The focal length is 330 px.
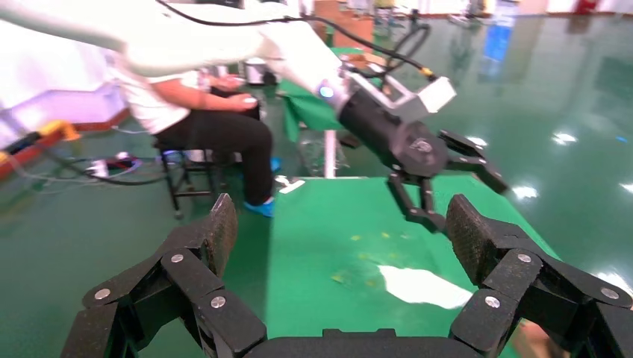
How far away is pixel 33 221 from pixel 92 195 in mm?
294

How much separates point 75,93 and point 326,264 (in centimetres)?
272.8

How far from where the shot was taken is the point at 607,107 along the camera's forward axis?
9.918ft

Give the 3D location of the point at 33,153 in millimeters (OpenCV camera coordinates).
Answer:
(-2053, -212, 2325)

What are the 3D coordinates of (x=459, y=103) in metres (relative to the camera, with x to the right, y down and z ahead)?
(1.364, -0.769, 3.141)

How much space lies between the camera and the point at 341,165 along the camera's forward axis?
2.36 meters

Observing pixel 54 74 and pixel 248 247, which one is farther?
pixel 54 74

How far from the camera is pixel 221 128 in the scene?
1.29 m

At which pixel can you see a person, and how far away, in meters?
(209,118), 1.252 meters

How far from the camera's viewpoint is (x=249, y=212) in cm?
184.2

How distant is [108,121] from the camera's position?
2605 millimetres

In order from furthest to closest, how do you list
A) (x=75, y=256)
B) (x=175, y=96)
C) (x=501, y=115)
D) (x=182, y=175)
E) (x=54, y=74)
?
(x=501, y=115), (x=54, y=74), (x=182, y=175), (x=75, y=256), (x=175, y=96)

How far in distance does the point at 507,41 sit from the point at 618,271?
4589 millimetres

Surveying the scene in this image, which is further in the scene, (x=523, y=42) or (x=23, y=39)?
(x=523, y=42)

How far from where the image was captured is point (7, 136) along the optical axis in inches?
80.81

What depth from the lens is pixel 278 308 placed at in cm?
57.2

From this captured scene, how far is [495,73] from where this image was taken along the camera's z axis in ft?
12.64

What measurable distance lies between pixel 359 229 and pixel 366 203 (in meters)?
0.10
